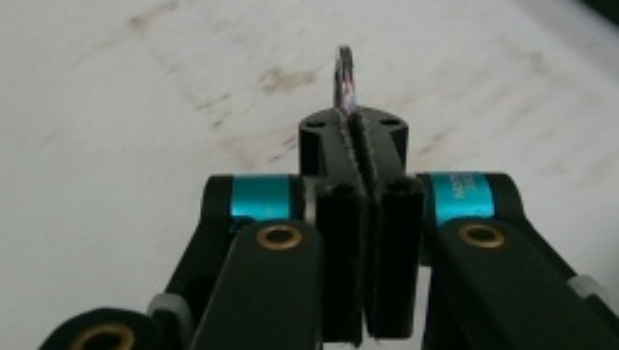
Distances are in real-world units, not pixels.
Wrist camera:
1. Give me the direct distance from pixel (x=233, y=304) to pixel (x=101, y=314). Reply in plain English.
Going straight from pixel (x=233, y=304) to pixel (x=101, y=314) covers 16 mm.
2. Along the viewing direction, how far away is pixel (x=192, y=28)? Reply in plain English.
From where the picture was taken, pixel (x=192, y=28) is about 228 mm away.
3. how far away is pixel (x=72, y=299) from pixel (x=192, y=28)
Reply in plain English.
The real-world distance between pixel (x=192, y=28) and pixel (x=72, y=299) is approximately 124 mm.
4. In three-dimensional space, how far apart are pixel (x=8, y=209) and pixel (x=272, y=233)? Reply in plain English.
The distance of pixel (x=8, y=209) from pixel (x=272, y=233) is about 140 mm.
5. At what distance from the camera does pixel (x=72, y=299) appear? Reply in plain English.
Pixel (x=72, y=299) is at a depth of 160 mm.
